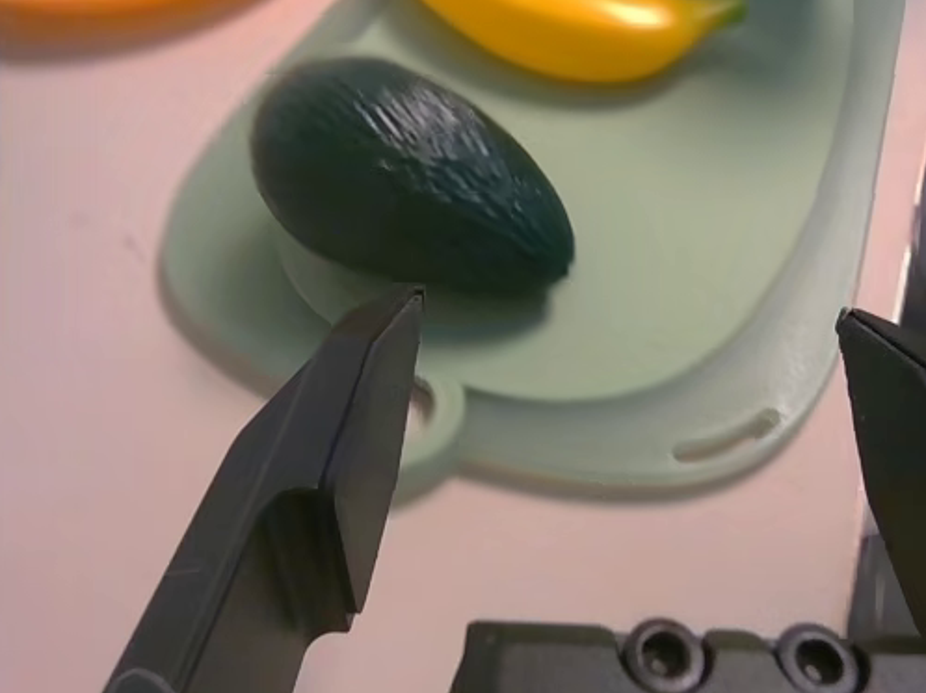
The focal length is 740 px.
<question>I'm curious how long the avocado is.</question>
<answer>roughly 9.1 centimetres</answer>
